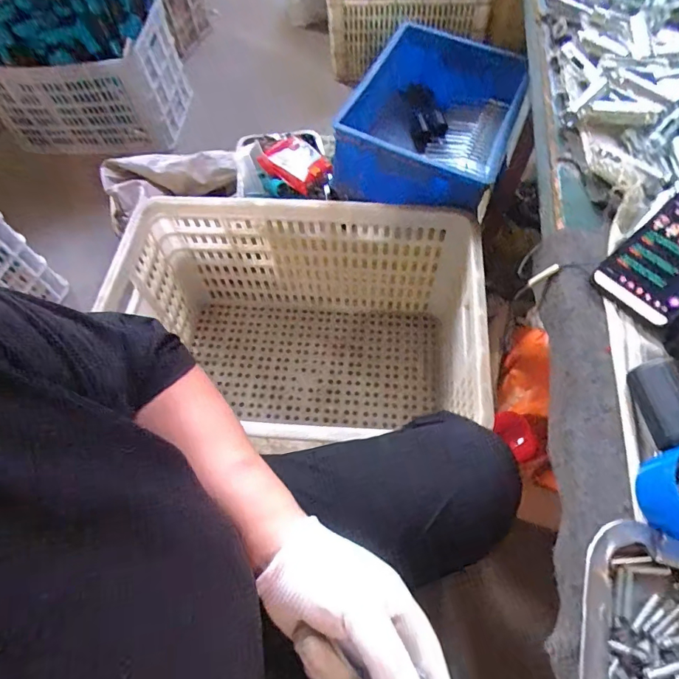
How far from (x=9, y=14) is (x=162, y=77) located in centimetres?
40.4

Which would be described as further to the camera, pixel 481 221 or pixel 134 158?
pixel 134 158

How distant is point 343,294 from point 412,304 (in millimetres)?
172

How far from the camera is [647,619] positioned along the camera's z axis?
10.95 inches

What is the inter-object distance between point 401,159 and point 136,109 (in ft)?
3.512

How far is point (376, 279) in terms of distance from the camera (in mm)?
1032

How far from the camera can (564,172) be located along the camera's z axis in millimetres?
499

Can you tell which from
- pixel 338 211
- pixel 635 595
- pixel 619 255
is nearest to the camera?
pixel 635 595

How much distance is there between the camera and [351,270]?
3.303 feet

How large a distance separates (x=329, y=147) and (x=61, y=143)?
115.0cm

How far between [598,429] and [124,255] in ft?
2.679

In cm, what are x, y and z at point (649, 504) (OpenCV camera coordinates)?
(21.9, 11.7, 31.2)

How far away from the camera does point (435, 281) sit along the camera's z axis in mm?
1022

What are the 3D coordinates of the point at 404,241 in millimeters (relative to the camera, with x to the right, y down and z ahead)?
(133, -199, 896)

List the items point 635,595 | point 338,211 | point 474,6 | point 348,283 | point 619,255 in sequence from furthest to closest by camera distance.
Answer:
point 474,6, point 348,283, point 338,211, point 619,255, point 635,595

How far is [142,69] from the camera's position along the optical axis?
133.6cm

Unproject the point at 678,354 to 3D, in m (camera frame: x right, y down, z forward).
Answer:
(0.286, 0.013, 0.372)

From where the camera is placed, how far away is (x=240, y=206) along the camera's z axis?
0.866 m

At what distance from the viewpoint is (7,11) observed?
1.217m

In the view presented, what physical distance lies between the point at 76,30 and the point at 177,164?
583mm

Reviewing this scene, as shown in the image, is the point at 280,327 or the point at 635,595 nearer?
the point at 635,595

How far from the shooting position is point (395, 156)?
0.794 meters

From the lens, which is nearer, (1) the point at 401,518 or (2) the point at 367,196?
(1) the point at 401,518
